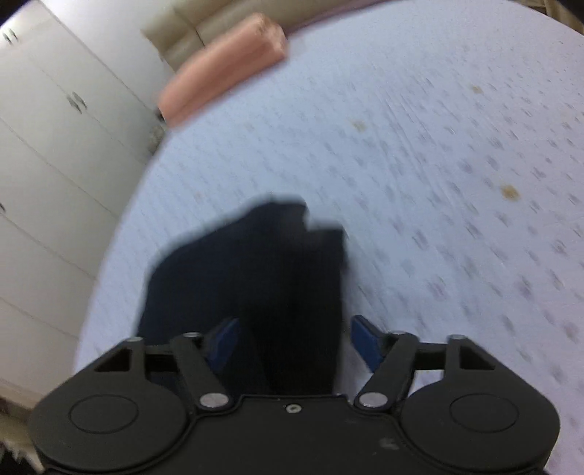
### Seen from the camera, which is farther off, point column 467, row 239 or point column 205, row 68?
Point column 205, row 68

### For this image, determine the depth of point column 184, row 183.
~25.1 inches

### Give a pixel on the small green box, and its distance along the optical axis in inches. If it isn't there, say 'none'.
none

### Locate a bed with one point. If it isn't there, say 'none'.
column 438, row 146

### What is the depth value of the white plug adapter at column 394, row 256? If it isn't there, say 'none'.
none

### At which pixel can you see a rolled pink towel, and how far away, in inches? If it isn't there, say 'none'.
column 226, row 66, 33.2 inches

